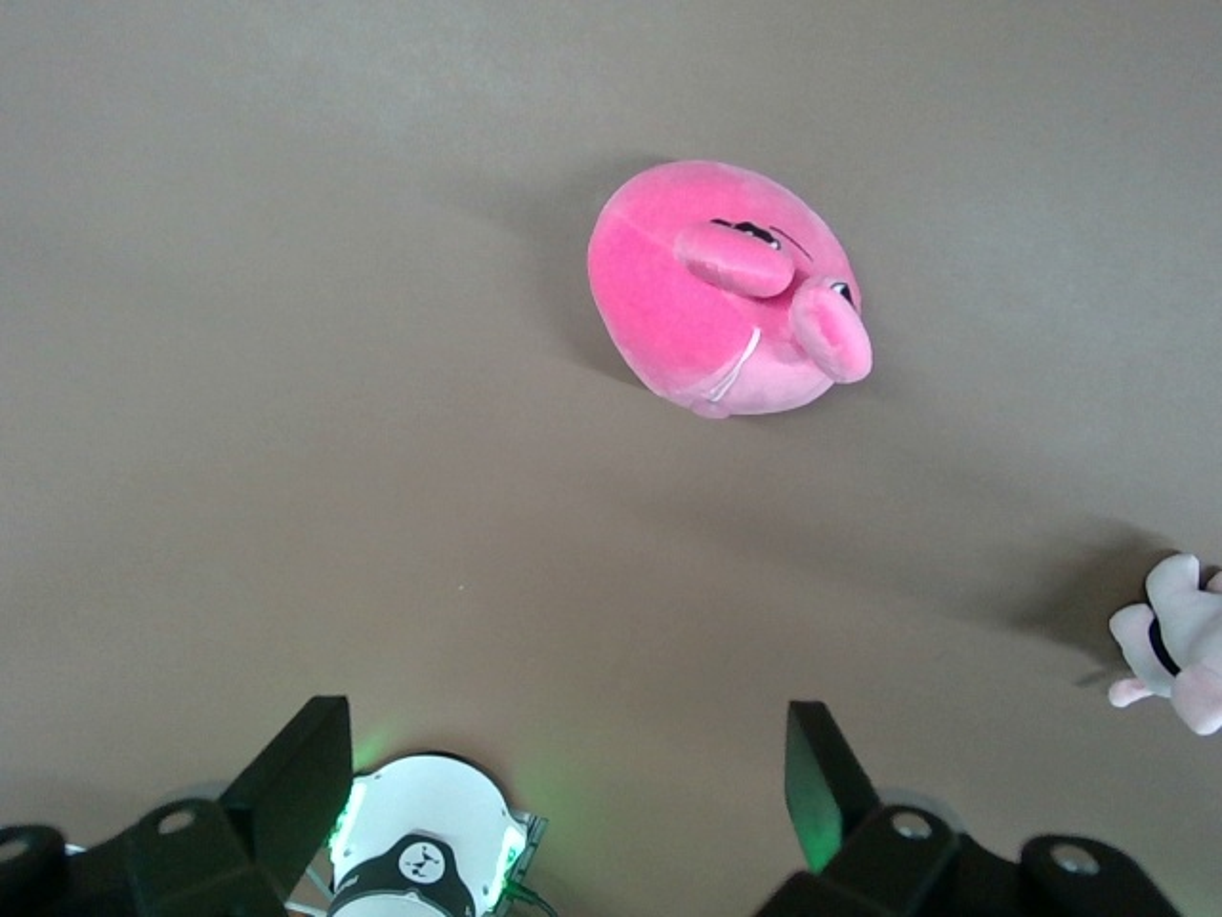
The real width of the pink toy near (722, 285) is roughly 152 mm.
Along the camera's viewing axis, the pink toy near (722, 285) is 387 mm out.
